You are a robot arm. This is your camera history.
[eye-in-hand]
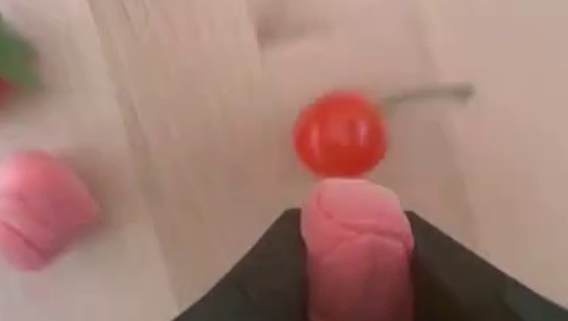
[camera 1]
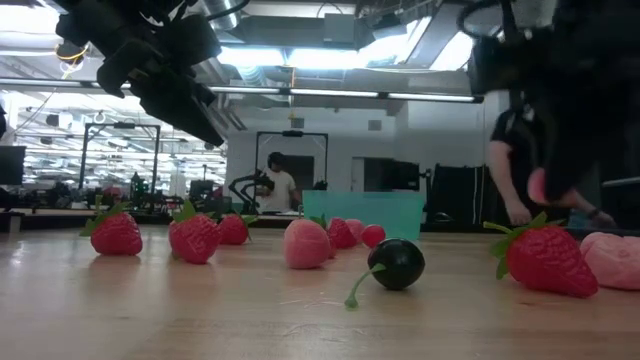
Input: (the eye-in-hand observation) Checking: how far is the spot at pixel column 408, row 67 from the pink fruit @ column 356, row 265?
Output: ~3.4 in
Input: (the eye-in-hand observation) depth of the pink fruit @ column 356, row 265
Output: ~3.3 in
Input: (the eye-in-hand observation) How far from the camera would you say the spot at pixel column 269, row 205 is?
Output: ~6.4 in
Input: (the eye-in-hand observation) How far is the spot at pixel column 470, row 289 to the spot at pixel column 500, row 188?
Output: ~3.7 in
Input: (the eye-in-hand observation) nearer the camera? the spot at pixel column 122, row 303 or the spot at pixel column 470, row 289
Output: the spot at pixel column 470, row 289
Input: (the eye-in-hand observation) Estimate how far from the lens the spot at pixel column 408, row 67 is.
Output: ~6.1 in
